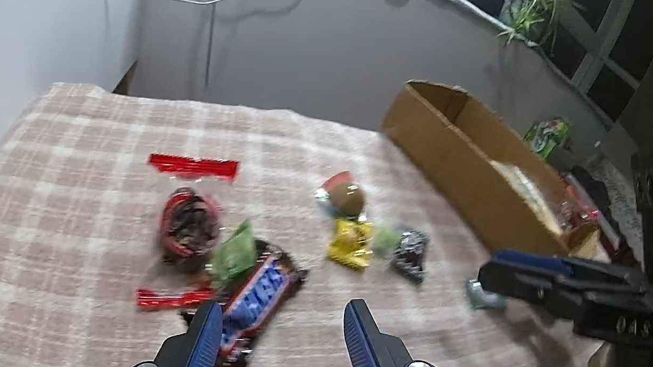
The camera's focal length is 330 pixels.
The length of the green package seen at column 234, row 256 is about 2.9 centimetres.
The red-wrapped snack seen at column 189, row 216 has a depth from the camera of 16.0 centimetres.
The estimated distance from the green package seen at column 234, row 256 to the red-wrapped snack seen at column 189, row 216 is 3.0 centimetres.
